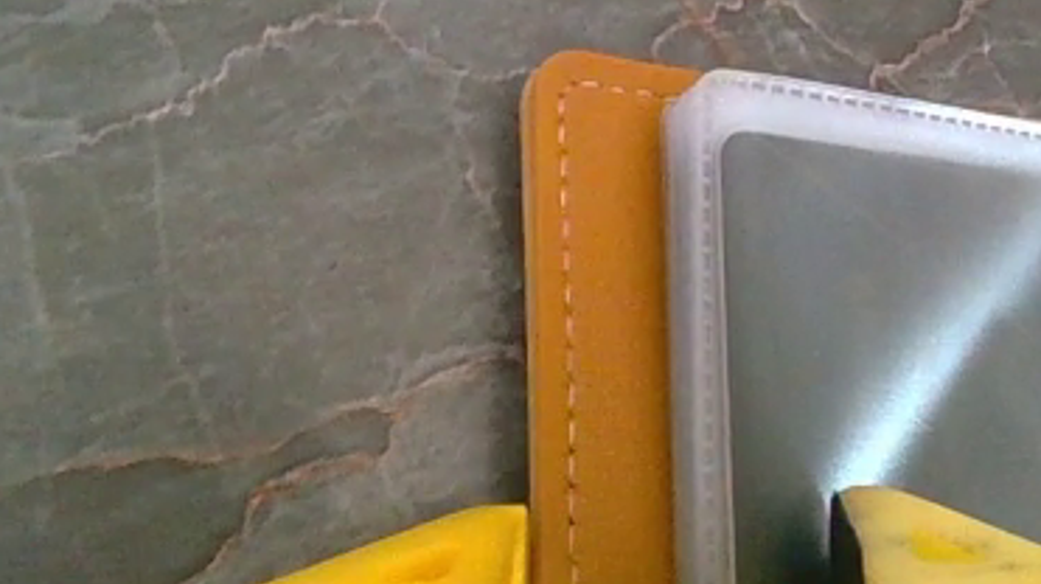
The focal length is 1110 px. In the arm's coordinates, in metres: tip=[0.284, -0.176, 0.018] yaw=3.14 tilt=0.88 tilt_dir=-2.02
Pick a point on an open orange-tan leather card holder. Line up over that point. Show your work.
Open orange-tan leather card holder: at (587, 400)
Going straight down, the gripper lands at: (678, 553)
Gap right in the picture ~ -0.008 m
Gap up in the picture ~ 0.013 m
Picture right, in the arm's axes = (cos(yaw), sin(yaw)) = (cos(3.14), sin(3.14)) = (-1.000, 0.002)
Picture up, in the arm's axes = (-sin(yaw), cos(yaw)) = (-0.002, -1.000)
Move = gap right * picture right + gap up * picture up = -0.008 * (-1.000, 0.002) + 0.013 * (-0.002, -1.000) = (0.008, -0.013) m
Goal = tip + move = (0.284, -0.176) + (0.008, -0.013) = (0.292, -0.189) m
Distance to move = sqrt(0.008**2 + (-0.013)**2) = 0.015 m
Lined up already (within 0.02 m)? 0.015 < 0.02, so yes
